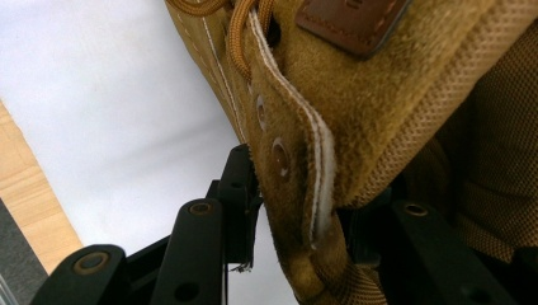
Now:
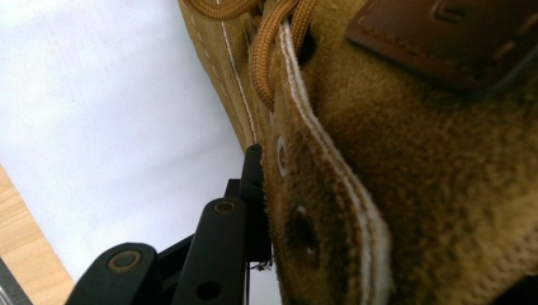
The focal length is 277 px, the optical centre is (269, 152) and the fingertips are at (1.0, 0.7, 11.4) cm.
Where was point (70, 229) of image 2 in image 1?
[87, 206]
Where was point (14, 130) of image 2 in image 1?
[40, 113]
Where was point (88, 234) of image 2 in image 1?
[103, 211]
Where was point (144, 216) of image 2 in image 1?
[154, 198]
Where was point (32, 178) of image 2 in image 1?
[54, 158]
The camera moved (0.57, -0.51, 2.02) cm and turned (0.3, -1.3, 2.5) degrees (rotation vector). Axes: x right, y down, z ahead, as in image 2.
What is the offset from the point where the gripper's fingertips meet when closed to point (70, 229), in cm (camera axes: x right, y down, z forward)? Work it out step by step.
Same point in image 1: (87, 206)
Lens distortion: small
Corrected for the turn = (87, 206) rotated by (-0.3, 1.3, -2.5) degrees = (98, 214)
Disparity in x = 98 - 70 = 28 px
Pixels from centre = 98 - 269 = -171 px
Depth = (focal length * move right - pixels from centre * move ahead) / disparity = (277 * 0.57 - (-171) * 2.02) / 28 = (157.89 - (-345.42)) / 28 = 503.31 / 28 = 18.0 cm
Right of the camera ~ -13.1 cm
Down from the camera ~ 5.0 cm
From the fingertips = (right, down, depth) - fingertips = (-13.1, 5.0, 18.0) - (1.0, 0.7, 11.4) = (-14.1, 4.3, 6.6) cm
Between the fingers? no
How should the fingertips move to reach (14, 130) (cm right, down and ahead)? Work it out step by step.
Same point in image 1: (40, 113)
Lens distortion: small
Corrected for the turn = (40, 113) rotated by (-0.3, 1.3, -2.5) degrees = (49, 125)
Disparity in x = 49 - 14 = 35 px
Pixels from centre = 49 - 269 = -220 px
Depth = (focal length * move right - pixels from centre * move ahead) / disparity = (277 * 0.57 - (-220) * 2.02) / 35 = (157.89 - (-444.4)) / 35 = 602.29 / 35 = 17.2 cm
Right of the camera ~ -16.0 cm
Down from the camera ~ -1.4 cm
From the fingertips = (right, down, depth) - fingertips = (-16.0, -1.4, 17.2) - (1.0, 0.7, 11.4) = (-17.0, -2.1, 5.8) cm
Between the fingers? no
